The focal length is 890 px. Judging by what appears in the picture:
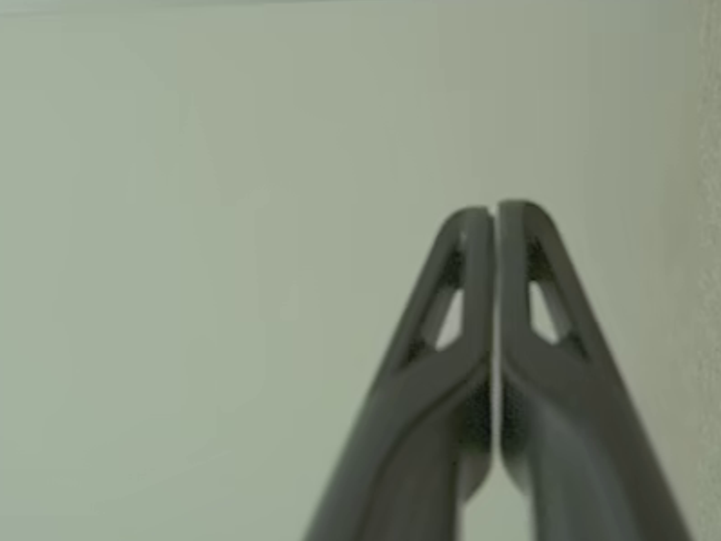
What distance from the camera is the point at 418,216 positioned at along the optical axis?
2.843 feet

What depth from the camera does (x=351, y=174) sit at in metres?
0.844

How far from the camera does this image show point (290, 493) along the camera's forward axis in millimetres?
1143

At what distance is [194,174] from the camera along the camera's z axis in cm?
85.0

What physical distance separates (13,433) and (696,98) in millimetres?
935

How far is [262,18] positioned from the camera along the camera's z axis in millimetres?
747

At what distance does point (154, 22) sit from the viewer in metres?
0.754

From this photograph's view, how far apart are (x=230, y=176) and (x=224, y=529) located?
53.8 centimetres

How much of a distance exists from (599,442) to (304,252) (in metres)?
0.836

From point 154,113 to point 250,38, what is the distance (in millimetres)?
117

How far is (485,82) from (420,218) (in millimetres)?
156

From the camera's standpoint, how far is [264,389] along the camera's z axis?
3.386 ft

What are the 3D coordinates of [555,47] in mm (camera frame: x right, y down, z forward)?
(170, -193, 750)

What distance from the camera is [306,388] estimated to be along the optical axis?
1.027 meters

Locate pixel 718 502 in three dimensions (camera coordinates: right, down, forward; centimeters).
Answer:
(14.6, 9.5, 36.2)

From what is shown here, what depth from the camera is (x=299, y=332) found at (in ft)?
3.191

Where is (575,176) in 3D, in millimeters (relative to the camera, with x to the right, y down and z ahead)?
(206, -89, 834)

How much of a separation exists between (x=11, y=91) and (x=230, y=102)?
0.188 meters
